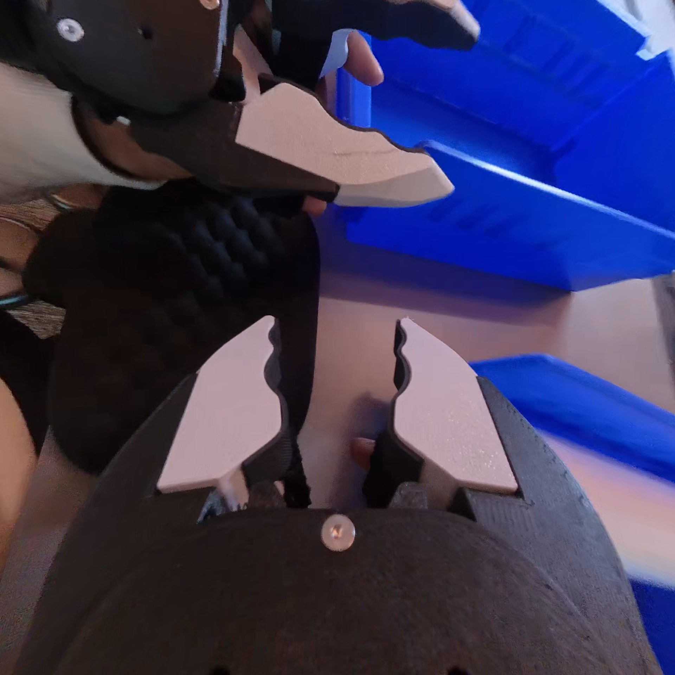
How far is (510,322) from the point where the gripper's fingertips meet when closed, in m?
0.20

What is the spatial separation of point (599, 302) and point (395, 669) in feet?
1.33

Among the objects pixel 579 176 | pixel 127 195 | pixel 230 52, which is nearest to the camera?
pixel 230 52

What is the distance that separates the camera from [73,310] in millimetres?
135

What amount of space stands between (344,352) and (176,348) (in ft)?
0.34

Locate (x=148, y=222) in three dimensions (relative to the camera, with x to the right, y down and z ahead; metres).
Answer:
(-0.103, -0.063, 0.155)

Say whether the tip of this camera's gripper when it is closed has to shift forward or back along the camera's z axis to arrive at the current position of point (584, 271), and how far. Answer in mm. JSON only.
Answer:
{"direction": "forward", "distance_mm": 101}

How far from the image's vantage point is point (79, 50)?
0.09 metres

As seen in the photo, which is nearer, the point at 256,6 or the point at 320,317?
the point at 256,6

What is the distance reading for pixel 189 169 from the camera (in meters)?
0.10

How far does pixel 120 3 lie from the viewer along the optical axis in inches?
3.37

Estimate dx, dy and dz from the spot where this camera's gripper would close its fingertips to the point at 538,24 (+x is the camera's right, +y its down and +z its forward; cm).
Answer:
(17.1, -25.6, 9.5)

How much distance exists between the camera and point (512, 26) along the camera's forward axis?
0.24m

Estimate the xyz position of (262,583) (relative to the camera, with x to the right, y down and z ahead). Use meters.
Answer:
(-0.012, 0.038, 0.044)

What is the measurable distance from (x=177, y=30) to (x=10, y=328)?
275mm

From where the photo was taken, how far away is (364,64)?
0.14m

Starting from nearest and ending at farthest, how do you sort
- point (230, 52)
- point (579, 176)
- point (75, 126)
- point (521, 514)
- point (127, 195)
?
point (521, 514), point (230, 52), point (75, 126), point (127, 195), point (579, 176)

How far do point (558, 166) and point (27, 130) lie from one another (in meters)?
0.46

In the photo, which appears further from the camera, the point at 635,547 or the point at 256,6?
the point at 635,547

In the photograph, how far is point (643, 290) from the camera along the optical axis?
0.35 metres

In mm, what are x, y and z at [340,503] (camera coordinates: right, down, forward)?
(2, 104, 177)

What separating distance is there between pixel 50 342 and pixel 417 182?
32.7 centimetres

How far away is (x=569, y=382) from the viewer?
127mm

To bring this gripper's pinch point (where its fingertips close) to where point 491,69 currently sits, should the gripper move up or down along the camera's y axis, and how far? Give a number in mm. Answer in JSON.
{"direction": "up", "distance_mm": 246}

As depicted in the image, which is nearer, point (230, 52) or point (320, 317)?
point (230, 52)

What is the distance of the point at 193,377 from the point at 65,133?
0.13 metres

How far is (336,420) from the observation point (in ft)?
0.61
